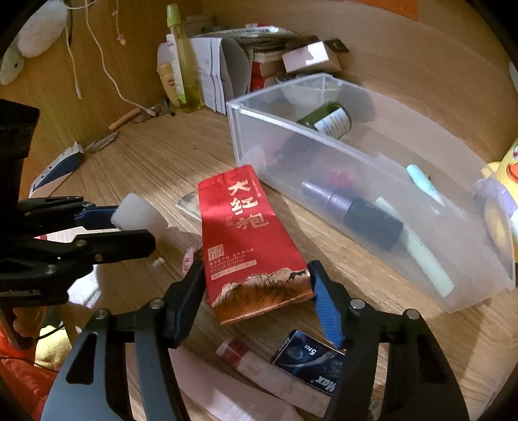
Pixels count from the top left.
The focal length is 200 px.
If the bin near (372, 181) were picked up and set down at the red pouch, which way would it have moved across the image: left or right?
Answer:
left
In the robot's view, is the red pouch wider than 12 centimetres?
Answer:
Nope.
